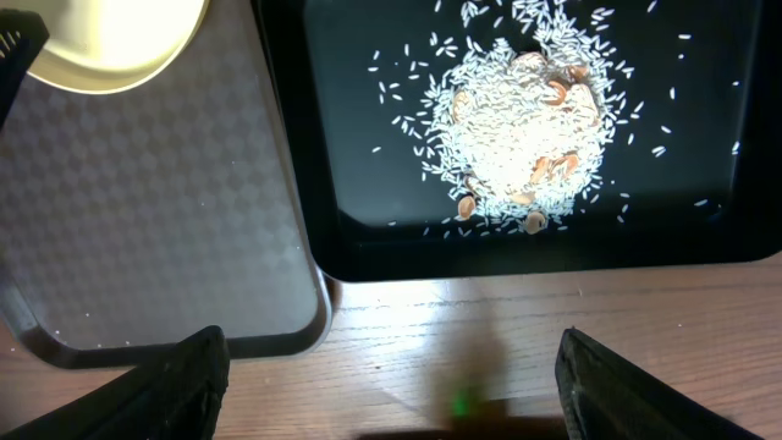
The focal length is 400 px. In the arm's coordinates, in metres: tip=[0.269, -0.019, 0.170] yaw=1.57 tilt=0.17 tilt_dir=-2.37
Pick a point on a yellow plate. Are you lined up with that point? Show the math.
Yellow plate: at (117, 38)
Going straight down, the gripper lands at: (420, 188)
Offset right in the picture ≈ -0.203 m
Offset up in the picture ≈ 0.096 m
Picture right, in the arm's axes = (cos(yaw), sin(yaw)) = (cos(1.57), sin(1.57)) = (0.001, 1.000)
Picture up, in the arm's axes = (-sin(yaw), cos(yaw)) = (-1.000, 0.001)
Move = offset right · picture right + offset up · picture up = -0.203 · (0.001, 1.000) + 0.096 · (-1.000, 0.001) = (-0.096, -0.203) m
New position = tip + move = (0.269, -0.019) + (-0.096, -0.203) = (0.173, -0.222) m
Length of the move = √((-0.096)² + (-0.203)²) = 0.225 m
Lined up (within 0.02 m)? 0.225 ≥ 0.02, so no
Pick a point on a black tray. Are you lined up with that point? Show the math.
Black tray: at (362, 190)
Going straight down, the gripper lands at: (420, 188)
Offset right in the picture ≈ -0.040 m
Offset up in the picture ≈ -0.003 m
Picture right, in the arm's axes = (cos(yaw), sin(yaw)) = (cos(1.57), sin(1.57)) = (0.001, 1.000)
Picture up, in the arm's axes = (-sin(yaw), cos(yaw)) = (-1.000, 0.001)
Move = offset right · picture right + offset up · picture up = -0.040 · (0.001, 1.000) + (-0.003) · (-1.000, 0.001) = (0.003, -0.040) m
New position = tip + move = (0.269, -0.019) + (0.003, -0.040) = (0.272, -0.059) m
Length of the move = √(0.003² + (-0.040)²) = 0.040 m
Lined up (within 0.02 m)? 0.040 ≥ 0.02, so no
